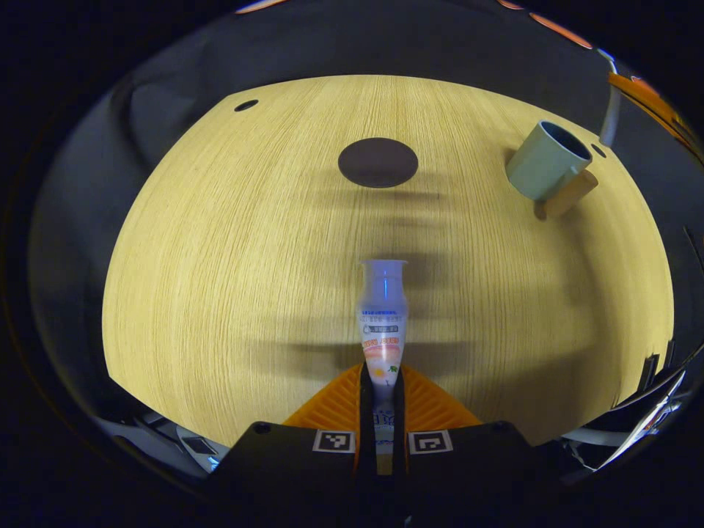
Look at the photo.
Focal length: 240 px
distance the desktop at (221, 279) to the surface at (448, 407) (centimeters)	20
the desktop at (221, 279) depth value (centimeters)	18
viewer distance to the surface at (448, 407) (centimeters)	8
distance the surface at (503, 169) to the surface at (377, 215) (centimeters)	17
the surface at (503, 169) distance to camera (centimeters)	21
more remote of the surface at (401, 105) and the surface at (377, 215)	surface at (401, 105)
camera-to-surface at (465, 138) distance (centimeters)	22
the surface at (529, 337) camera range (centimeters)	15
